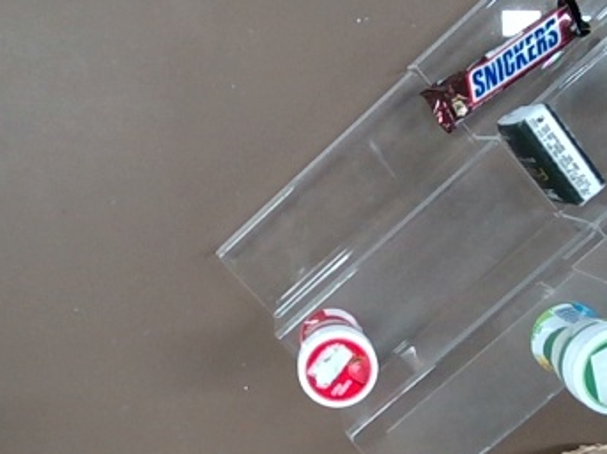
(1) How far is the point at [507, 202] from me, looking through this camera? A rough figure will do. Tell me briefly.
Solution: The point at [507, 202] is at a depth of 613 millimeters.
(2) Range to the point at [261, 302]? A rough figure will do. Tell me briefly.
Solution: The point at [261, 302] sits 615 millimeters from the camera.
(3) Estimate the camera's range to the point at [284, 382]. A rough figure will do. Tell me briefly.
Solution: The depth of the point at [284, 382] is 620 millimeters.
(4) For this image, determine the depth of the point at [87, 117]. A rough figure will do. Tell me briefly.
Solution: Along the camera's viewing axis, the point at [87, 117] is 595 millimeters out.
